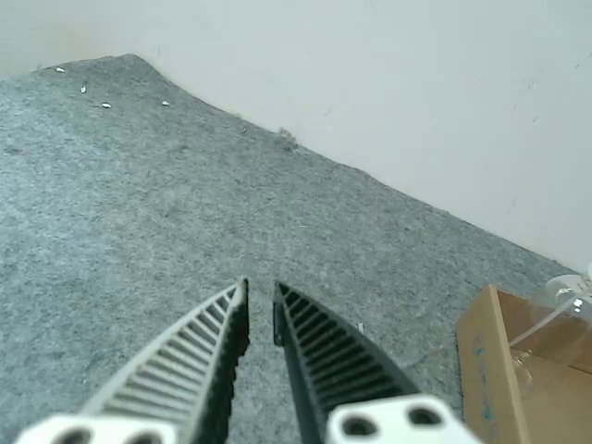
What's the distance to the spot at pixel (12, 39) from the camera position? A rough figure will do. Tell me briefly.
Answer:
The spot at pixel (12, 39) lies at roughly 636 mm from the camera.
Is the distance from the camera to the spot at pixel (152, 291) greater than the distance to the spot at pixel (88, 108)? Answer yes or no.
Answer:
No.
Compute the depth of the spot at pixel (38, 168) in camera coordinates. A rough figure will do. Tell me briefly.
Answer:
Looking through the camera, the spot at pixel (38, 168) is about 366 mm away.
